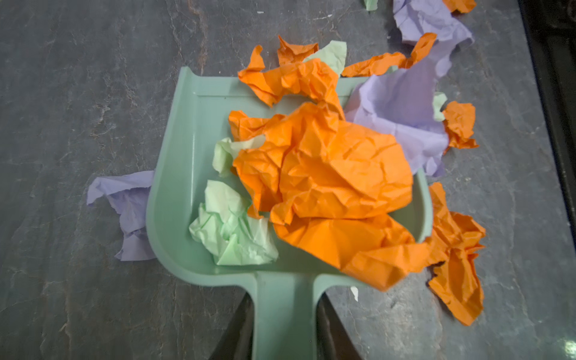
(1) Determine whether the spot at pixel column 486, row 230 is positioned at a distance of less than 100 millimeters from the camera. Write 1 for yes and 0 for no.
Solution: 0
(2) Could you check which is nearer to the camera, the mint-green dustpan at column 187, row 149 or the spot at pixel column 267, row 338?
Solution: the spot at pixel column 267, row 338
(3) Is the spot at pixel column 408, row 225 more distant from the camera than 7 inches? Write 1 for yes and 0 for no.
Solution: 0
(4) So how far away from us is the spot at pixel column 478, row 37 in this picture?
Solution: 23.8 centimeters
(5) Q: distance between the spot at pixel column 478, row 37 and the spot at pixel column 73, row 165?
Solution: 47.9 centimeters
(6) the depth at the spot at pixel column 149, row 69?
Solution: 24.4 centimeters
